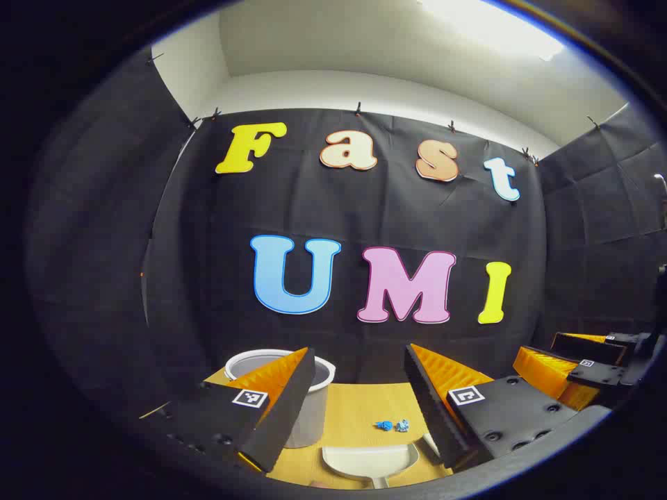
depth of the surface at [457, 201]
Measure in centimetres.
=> 57.7 centimetres
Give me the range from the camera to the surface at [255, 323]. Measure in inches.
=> 21.9 inches
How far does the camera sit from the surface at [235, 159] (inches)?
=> 23.9 inches
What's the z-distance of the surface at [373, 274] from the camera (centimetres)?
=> 56.5 centimetres
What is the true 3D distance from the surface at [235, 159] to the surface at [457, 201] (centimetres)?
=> 70.2 centimetres
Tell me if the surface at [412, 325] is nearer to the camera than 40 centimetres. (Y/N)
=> N
